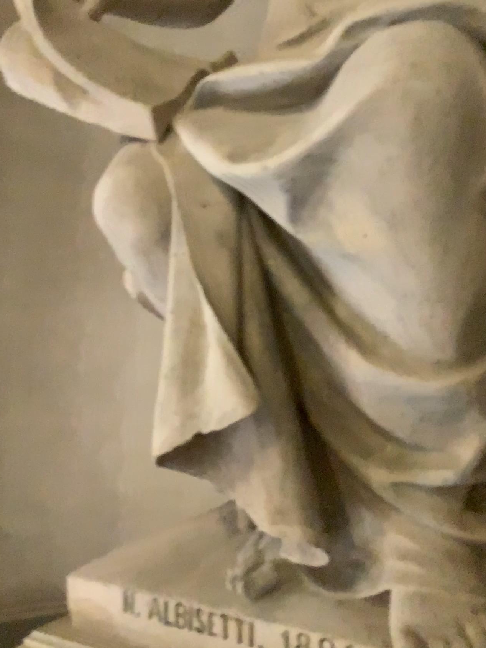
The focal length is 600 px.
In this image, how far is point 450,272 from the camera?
1.03 meters

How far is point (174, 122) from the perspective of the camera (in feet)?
4.34

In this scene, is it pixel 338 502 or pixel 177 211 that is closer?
pixel 177 211

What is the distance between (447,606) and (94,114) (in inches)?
50.2

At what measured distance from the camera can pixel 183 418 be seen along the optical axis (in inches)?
47.4

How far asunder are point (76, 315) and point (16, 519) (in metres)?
0.83

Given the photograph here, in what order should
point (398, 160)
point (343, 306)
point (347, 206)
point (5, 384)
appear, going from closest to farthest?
point (398, 160) → point (347, 206) → point (343, 306) → point (5, 384)

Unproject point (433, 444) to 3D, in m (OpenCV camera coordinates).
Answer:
(0.38, 0.24, 1.20)

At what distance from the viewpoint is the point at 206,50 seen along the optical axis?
2.37m

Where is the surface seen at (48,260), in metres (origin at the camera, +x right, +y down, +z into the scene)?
(-0.80, -0.26, 2.49)

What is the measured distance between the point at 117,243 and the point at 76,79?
40 cm

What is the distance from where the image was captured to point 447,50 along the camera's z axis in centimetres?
99

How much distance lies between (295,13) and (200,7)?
42 cm

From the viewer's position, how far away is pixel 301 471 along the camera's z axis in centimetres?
124

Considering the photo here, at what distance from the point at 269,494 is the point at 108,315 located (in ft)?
5.03

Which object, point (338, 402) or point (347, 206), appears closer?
point (347, 206)

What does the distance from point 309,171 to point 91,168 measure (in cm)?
183

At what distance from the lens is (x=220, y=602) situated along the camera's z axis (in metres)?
1.40

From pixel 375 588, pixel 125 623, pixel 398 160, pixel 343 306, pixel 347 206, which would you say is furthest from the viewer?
pixel 125 623

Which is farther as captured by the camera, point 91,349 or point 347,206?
point 91,349

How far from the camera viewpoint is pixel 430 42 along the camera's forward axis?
994 millimetres

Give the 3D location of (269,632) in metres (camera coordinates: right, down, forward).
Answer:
(0.06, 0.66, 1.31)

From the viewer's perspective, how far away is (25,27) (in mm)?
1407
